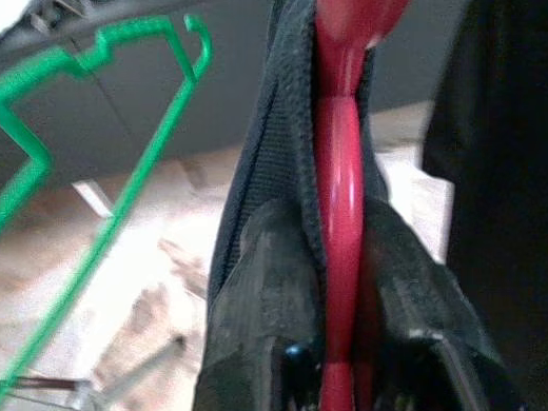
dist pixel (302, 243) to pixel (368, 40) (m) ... 0.034
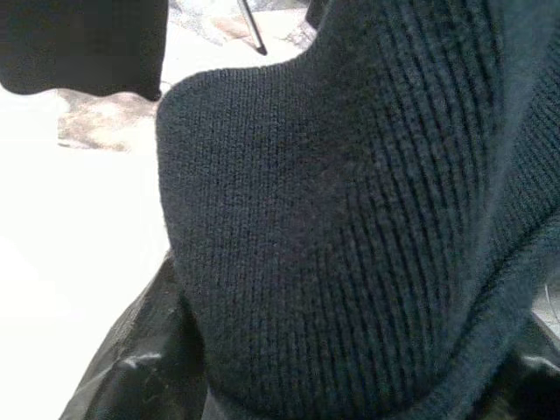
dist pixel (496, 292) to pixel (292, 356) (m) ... 0.036
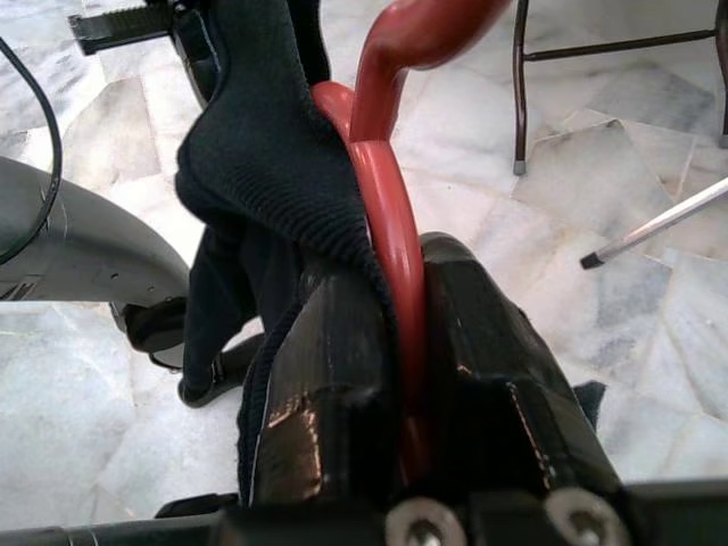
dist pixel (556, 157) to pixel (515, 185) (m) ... 0.123
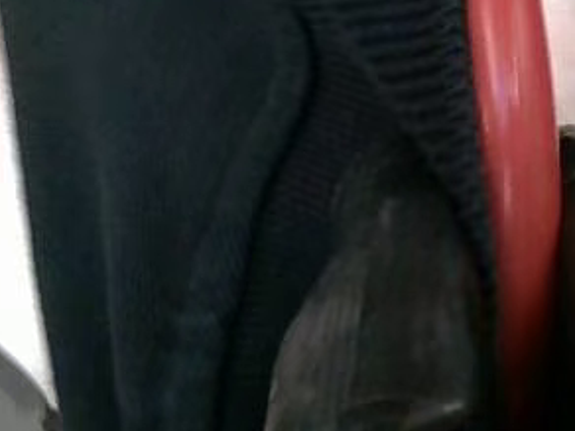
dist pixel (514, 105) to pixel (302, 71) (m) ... 0.036
